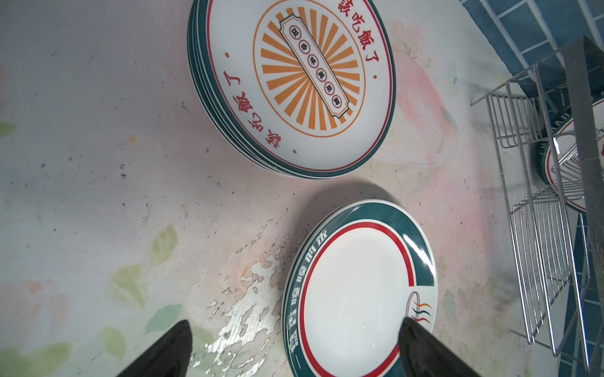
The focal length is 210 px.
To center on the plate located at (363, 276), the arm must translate right.
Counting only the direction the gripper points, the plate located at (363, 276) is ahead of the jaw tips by 5 inches.
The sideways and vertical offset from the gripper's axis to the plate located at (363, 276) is 3 inches to the right and 4 inches down.
